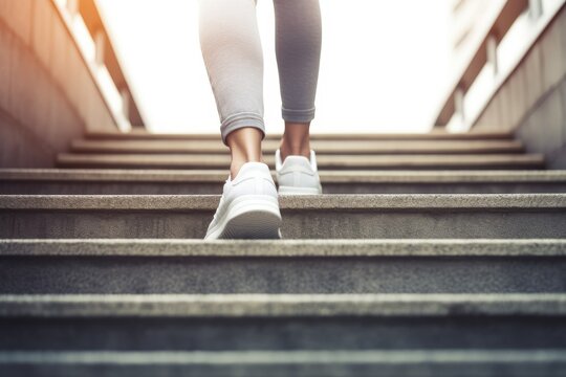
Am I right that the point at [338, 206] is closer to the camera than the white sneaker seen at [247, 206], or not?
no
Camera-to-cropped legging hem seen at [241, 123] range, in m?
1.64 metres
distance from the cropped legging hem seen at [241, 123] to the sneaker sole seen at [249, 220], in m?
0.16 metres
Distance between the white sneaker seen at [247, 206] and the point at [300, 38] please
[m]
0.42 metres
